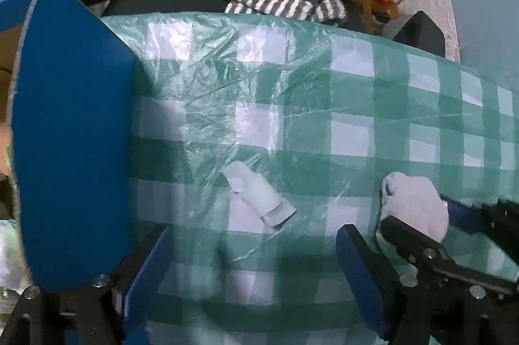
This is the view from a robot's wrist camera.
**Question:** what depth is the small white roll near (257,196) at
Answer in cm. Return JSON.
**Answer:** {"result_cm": 16.6}

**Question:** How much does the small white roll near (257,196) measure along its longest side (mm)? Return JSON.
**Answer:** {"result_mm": 56}

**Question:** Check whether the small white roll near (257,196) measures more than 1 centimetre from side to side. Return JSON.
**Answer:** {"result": true}

